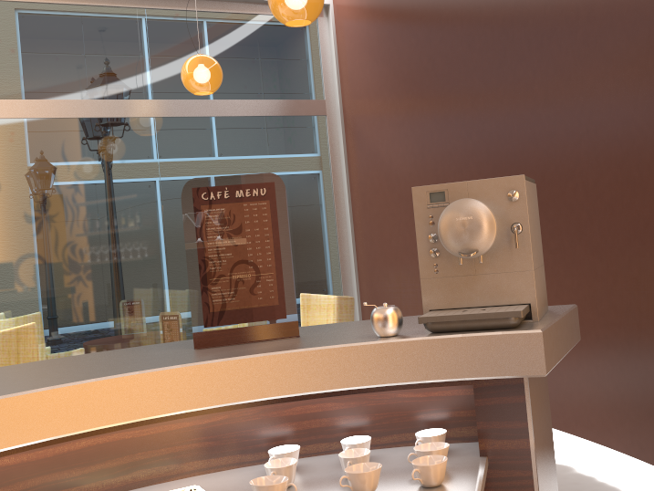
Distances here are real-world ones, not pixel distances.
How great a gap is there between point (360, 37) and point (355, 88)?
1.45 feet

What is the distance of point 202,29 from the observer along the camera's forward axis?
6.88m

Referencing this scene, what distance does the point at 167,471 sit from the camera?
187 cm

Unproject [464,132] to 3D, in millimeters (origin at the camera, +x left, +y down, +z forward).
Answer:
(-950, -777, 5517)

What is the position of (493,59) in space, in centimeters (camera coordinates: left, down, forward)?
(-107, -119, 509)

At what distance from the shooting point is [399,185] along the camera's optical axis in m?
6.46

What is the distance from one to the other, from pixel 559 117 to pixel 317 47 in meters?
3.35

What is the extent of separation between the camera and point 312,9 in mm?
4160

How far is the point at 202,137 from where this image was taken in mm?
6838

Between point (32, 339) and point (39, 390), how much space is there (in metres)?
3.79

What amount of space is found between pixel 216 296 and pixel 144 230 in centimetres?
477

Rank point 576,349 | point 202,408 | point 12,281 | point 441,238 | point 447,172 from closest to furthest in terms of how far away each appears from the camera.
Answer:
point 202,408
point 441,238
point 576,349
point 447,172
point 12,281

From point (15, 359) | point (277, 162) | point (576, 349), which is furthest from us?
point (277, 162)

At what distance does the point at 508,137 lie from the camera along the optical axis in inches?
197

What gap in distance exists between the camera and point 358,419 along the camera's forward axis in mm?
1962

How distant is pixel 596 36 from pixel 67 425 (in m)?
3.38

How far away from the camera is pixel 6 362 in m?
5.02

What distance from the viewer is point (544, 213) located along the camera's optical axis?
4708 mm

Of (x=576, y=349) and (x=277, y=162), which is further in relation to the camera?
(x=277, y=162)

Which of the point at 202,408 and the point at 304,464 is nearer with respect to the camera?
the point at 202,408

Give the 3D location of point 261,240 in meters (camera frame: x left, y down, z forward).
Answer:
(0.16, -0.01, 2.02)

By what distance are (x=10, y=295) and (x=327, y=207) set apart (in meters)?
2.69

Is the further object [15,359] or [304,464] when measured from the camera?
[15,359]
